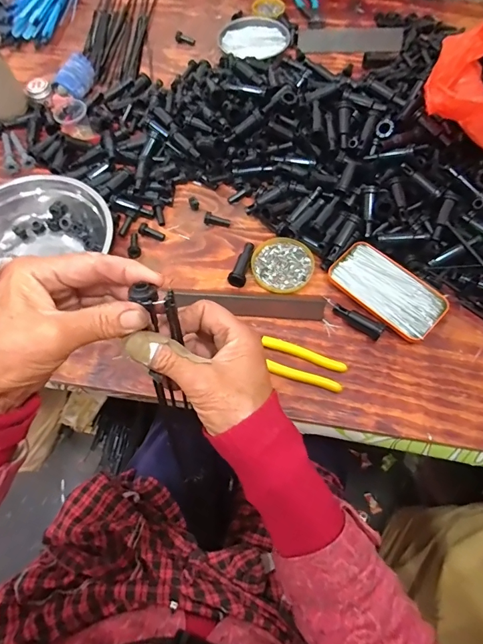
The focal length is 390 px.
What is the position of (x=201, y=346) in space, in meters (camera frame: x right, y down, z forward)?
(-0.033, 0.020, 0.330)

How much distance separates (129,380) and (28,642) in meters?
0.30

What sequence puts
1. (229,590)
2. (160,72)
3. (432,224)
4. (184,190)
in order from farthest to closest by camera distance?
(160,72) > (184,190) > (432,224) > (229,590)

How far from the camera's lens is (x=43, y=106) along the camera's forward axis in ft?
2.26

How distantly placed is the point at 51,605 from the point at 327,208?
0.59 meters

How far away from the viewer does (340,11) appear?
2.701 feet

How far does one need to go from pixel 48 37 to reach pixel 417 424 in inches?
38.01

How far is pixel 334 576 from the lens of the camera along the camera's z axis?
26.7 cm

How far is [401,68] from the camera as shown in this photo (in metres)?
0.71

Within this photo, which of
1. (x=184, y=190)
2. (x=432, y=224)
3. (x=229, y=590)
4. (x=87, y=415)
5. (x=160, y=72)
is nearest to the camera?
(x=229, y=590)

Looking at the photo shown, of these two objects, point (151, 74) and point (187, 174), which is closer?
point (187, 174)

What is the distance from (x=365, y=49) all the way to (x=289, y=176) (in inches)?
15.05

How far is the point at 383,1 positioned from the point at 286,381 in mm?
874

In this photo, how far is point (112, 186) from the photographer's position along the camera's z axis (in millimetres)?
584

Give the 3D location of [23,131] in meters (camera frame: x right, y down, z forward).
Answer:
(-0.371, -0.326, 0.668)

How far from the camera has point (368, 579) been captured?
0.27 metres

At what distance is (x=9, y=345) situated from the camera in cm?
23.3

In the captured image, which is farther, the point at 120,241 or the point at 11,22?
the point at 11,22

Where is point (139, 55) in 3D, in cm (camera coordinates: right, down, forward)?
(-19.9, -52.2, 76.7)

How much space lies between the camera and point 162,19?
82.8 centimetres

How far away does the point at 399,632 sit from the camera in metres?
0.27

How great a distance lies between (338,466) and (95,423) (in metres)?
0.74
